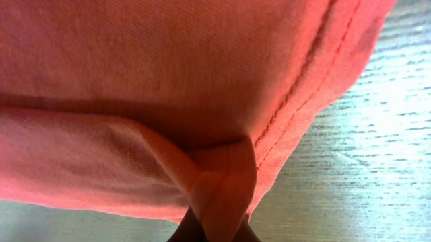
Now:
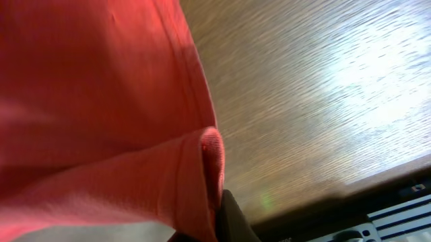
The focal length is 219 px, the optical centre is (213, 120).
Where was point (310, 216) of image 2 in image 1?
out of view
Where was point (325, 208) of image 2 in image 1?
out of view
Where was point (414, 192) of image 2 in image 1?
out of view
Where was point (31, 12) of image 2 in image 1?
out of view
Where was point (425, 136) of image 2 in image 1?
out of view
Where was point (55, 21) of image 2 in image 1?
out of view
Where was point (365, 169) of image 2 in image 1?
out of view
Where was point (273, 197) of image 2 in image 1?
out of view
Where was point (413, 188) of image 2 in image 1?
out of view
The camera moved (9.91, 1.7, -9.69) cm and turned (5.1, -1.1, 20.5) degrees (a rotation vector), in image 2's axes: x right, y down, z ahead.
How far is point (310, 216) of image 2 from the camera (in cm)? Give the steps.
Match in image 1: out of view, so can't triangulate
Depth by eye ≈ 24.2 cm
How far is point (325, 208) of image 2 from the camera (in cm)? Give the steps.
Match in image 1: out of view, so can't triangulate
Depth by eye ≈ 23.7 cm
